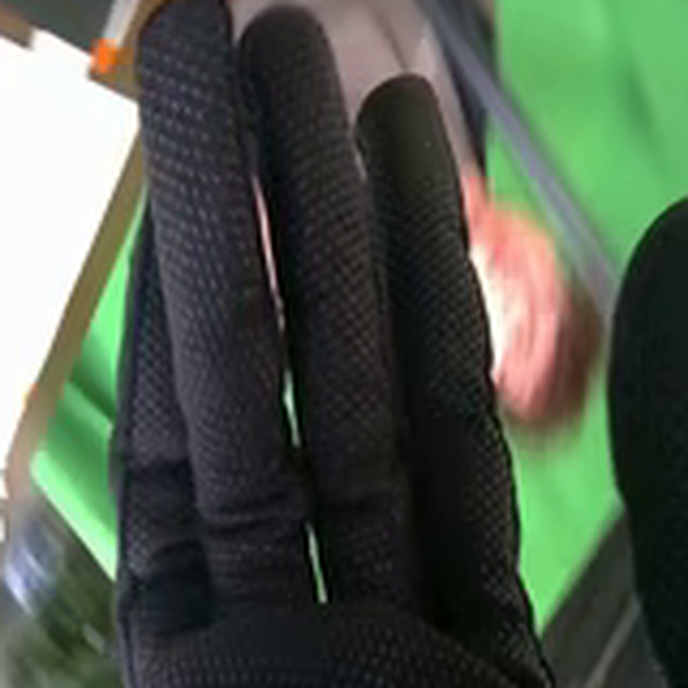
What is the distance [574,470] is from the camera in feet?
4.55

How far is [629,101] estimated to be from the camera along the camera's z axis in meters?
1.26

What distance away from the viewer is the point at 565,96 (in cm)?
129.5

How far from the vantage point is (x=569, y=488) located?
1.40 metres

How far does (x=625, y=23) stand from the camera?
4.014 feet

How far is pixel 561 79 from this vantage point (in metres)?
1.29

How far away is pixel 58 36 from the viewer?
0.820 feet
